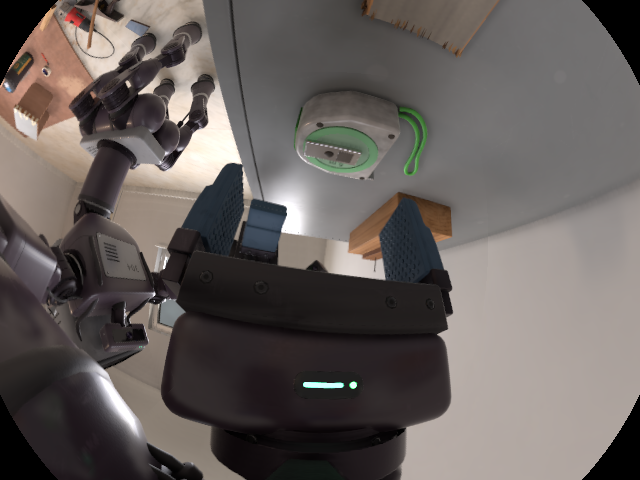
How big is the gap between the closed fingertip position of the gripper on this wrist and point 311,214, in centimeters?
25.5

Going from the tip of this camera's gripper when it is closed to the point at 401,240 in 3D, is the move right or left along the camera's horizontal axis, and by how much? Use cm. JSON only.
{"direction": "right", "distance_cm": 4.7}

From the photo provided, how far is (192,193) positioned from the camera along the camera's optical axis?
2369 millimetres

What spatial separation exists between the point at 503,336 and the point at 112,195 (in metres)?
1.107

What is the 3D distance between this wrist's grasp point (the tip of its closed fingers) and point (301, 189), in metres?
0.168

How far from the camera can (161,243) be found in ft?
7.178

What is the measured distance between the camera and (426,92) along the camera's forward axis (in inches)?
4.25

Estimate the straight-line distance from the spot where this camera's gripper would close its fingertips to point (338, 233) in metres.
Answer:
0.355

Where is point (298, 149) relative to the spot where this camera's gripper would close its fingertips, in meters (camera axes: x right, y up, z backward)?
(-0.016, 0.045, -0.022)

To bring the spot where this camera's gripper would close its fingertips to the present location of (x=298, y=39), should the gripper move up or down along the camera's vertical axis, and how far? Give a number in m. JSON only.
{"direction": "up", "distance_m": 0.093}

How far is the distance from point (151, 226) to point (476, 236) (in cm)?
313.6

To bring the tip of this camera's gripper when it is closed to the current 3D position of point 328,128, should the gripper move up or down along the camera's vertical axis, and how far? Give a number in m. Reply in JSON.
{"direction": "up", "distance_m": 0.047}

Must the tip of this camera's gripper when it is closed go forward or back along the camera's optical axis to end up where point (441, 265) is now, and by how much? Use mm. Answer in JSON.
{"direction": "back", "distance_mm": 35}

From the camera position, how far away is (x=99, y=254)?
341mm

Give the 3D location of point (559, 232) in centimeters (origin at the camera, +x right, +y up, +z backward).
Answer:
(37.0, 1.2, -18.0)

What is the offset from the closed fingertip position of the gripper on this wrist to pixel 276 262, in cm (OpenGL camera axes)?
(-5.1, -4.9, -11.6)

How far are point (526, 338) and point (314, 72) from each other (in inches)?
17.58

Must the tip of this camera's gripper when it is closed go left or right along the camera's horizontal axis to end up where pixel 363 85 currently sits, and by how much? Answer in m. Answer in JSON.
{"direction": "right", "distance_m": 0.029}

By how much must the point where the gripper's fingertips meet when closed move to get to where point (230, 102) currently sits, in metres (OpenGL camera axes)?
(-0.074, 0.090, -0.011)

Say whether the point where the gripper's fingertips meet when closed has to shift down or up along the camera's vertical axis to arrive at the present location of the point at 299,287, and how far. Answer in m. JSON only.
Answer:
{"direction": "down", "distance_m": 0.038}
